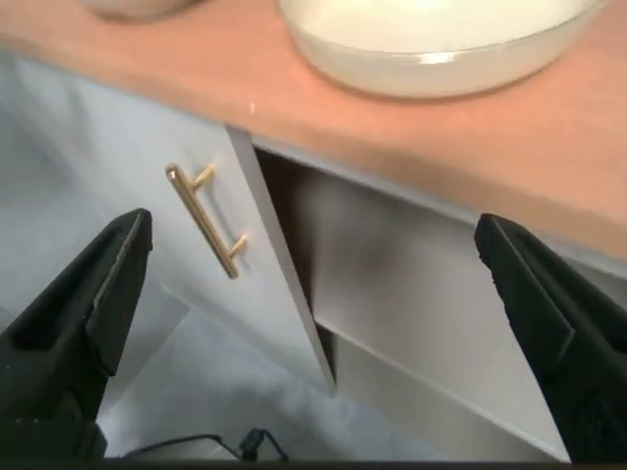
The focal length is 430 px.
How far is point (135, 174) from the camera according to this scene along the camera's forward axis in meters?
0.483

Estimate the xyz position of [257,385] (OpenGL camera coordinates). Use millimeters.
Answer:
(-119, -323, -908)

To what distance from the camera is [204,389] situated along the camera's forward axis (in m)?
0.925

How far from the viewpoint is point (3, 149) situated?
22.80 inches

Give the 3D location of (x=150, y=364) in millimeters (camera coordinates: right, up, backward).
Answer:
(-381, -305, -978)

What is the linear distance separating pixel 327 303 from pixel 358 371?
270 millimetres

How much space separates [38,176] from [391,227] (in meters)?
0.541

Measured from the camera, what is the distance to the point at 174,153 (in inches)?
14.91

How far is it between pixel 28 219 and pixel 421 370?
2.031ft

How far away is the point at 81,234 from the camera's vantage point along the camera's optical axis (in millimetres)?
733

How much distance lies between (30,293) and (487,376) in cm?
70.6

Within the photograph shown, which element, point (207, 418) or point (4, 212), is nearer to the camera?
point (4, 212)

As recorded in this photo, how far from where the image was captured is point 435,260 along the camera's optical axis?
55.1cm

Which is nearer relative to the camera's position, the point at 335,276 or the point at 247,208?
the point at 247,208

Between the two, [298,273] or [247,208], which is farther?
[298,273]

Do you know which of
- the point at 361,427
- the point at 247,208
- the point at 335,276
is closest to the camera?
the point at 247,208

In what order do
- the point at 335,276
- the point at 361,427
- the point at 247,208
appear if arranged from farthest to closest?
the point at 361,427, the point at 335,276, the point at 247,208

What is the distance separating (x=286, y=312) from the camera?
563 mm

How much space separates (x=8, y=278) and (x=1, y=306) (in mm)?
48

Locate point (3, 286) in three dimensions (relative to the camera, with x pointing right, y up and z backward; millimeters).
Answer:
(-498, -83, -651)

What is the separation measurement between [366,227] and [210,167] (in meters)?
0.292

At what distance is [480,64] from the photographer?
0.599 feet

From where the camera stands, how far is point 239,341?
3.173 ft
